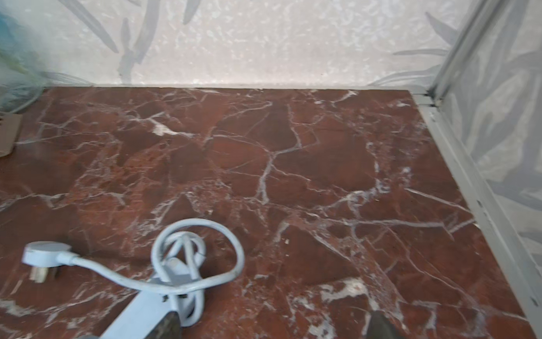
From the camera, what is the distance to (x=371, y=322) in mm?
90

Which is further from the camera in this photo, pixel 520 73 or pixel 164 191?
pixel 520 73

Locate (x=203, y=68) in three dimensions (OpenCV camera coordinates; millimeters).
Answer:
(-128, -176, 495)

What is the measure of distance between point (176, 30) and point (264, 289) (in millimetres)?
407

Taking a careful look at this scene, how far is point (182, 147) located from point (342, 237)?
25.8cm

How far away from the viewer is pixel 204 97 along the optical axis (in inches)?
18.25

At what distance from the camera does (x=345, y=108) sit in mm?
457

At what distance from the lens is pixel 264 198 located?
349 millimetres

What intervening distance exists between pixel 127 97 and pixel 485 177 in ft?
2.03

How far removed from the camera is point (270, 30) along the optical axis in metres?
0.45

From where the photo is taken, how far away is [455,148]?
443 mm

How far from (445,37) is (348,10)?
187mm

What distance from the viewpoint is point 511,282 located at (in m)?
0.30

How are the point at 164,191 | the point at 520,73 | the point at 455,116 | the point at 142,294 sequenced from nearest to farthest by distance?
the point at 142,294 < the point at 164,191 < the point at 520,73 < the point at 455,116

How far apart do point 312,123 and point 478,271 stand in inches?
11.05

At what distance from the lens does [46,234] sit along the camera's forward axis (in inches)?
12.25

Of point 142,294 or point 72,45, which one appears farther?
point 72,45

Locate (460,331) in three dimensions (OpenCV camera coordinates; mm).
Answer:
(192, 153, 264)

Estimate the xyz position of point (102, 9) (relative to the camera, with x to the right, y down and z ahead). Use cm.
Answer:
(-26.7, -23.5, 41.8)

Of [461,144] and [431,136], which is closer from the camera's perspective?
[431,136]

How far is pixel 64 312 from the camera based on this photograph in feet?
0.87

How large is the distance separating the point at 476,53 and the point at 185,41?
503 millimetres

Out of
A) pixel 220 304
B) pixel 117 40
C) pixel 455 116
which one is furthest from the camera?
pixel 455 116
